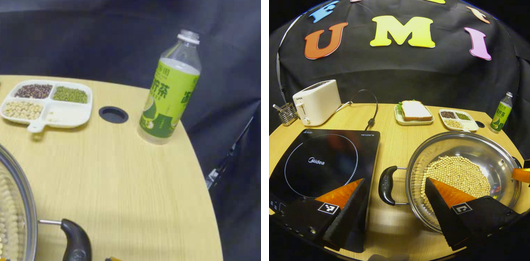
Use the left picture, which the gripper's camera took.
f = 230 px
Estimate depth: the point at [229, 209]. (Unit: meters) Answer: Approximately 0.816 m
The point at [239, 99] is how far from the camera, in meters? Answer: Approximately 0.724 m
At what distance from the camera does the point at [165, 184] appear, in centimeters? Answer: Approximately 30.5 cm
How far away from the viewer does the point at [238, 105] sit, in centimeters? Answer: Approximately 73.9 cm
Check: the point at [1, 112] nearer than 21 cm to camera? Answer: No
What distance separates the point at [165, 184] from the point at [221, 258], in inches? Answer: Approximately 5.6 in
